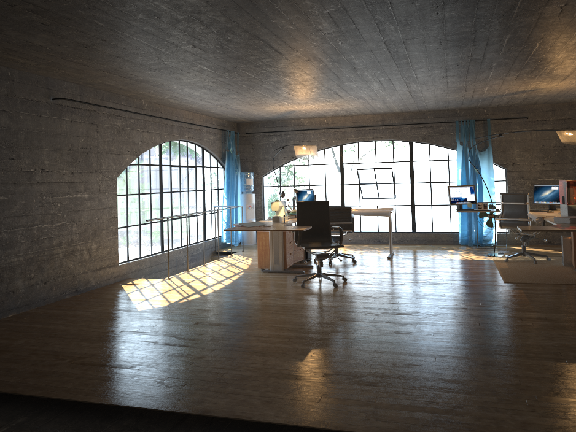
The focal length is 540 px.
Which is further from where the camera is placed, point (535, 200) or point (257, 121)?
point (257, 121)

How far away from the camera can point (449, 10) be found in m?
3.89

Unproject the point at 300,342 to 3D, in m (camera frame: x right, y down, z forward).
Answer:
(0.10, 1.00, 4.41)

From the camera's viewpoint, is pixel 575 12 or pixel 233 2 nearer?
pixel 233 2

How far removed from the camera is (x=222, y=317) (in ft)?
17.3

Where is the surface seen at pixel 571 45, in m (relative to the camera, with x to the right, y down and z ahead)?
(2.74, -1.65, 5.15)

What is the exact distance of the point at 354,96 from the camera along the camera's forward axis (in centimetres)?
797

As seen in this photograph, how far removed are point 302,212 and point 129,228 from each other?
28029mm

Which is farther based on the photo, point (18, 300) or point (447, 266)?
point (447, 266)

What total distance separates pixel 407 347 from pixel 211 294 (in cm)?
276

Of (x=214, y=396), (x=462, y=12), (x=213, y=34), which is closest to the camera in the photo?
(x=214, y=396)

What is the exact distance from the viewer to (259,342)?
4441 mm

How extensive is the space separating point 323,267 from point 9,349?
450 centimetres

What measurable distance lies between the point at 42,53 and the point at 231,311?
304cm

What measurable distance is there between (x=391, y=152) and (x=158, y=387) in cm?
2064

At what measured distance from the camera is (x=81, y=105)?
6483 millimetres

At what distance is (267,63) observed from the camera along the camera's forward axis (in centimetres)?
554

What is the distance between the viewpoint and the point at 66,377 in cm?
377

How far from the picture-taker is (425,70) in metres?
6.19

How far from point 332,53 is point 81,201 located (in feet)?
11.5

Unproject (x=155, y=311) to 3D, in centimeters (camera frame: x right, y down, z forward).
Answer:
(-134, 96, 558)

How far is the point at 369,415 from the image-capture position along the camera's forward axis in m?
3.08

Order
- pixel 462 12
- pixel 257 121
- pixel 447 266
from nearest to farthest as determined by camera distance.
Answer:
pixel 462 12
pixel 447 266
pixel 257 121
